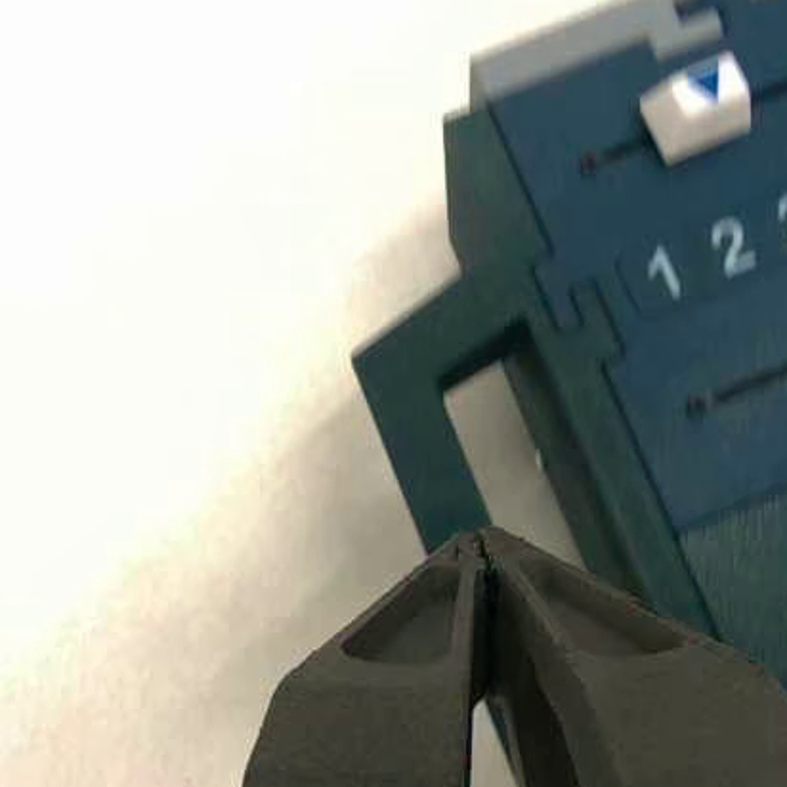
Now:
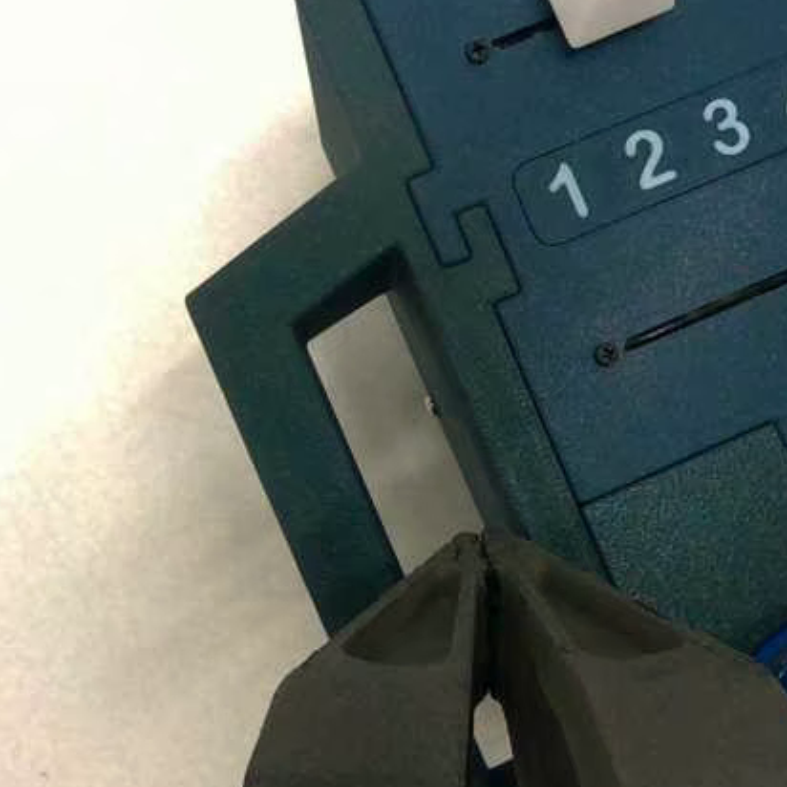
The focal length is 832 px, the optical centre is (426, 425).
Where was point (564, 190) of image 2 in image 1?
[660, 270]
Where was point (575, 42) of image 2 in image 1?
[669, 159]
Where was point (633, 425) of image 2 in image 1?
[720, 466]
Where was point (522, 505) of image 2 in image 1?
[625, 532]
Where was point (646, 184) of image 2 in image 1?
[730, 265]
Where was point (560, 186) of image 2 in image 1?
[657, 267]
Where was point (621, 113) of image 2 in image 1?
[708, 211]
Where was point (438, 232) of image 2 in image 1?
[556, 305]
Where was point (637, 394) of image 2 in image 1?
[723, 440]
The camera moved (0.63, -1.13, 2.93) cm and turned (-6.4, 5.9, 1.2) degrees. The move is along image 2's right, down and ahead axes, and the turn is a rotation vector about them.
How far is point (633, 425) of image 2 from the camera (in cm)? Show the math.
In image 1: (720, 466)
Lens distortion: small
Without the rotation = (720, 466) rotated by (6.4, -5.9, -1.2) degrees = (627, 368)
Disparity in y = 368 − 425 = -57 px
Pixels from centre = 368 − 425 = -57 px
Depth = (focal length × move down − pixels from centre × move ahead) ÷ disparity = (832 × (-1.13) − (-57) × 2.93) ÷ (-57) = (-940.16 − (-167.01)) ÷ (-57) = -773.15 ÷ (-57) = 13.6 cm
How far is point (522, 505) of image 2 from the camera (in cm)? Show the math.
In image 1: (625, 532)
Lens distortion: small
Without the rotation = (625, 532) rotated by (6.4, -5.9, -1.2) degrees = (536, 434)
Disparity in y = 434 − 505 = -71 px
Pixels from centre = 434 − 425 = 9 px
Depth = (focal length × move down − pixels from centre × move ahead) ÷ disparity = (832 × (-1.13) − 9 × 2.93) ÷ (-71) = (-940.16 − 26.37) ÷ (-71) = -966.53 ÷ (-71) = 13.6 cm
